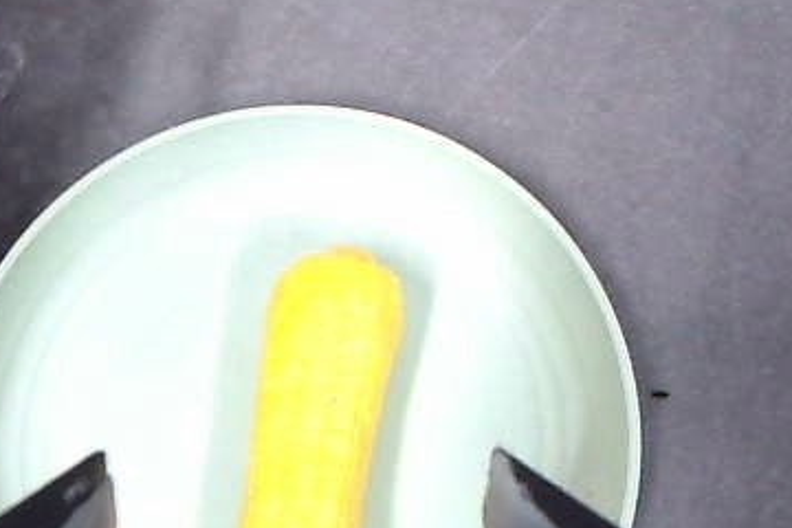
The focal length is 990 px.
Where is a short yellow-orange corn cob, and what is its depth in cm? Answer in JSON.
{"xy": [313, 487], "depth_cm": 26.3}
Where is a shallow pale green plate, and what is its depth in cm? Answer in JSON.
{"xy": [106, 333], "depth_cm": 31.9}
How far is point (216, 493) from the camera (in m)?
0.301
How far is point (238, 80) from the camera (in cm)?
35.3
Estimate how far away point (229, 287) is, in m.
0.322
